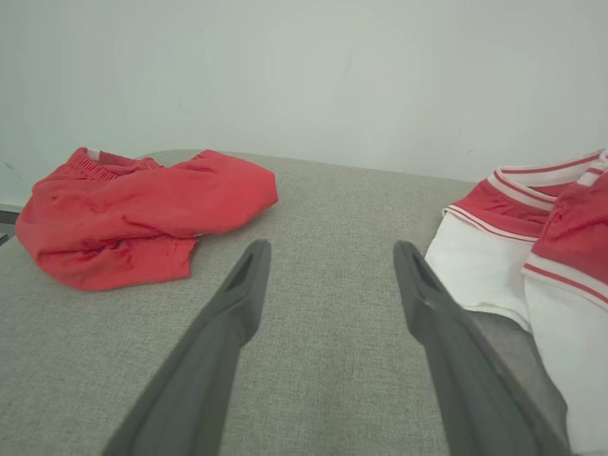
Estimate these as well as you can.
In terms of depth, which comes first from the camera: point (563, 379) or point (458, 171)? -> point (563, 379)
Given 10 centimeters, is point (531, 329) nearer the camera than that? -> no
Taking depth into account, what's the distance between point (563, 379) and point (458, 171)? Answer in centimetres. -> 51.1
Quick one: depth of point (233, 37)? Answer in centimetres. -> 53.6
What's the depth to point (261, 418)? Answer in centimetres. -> 17.2
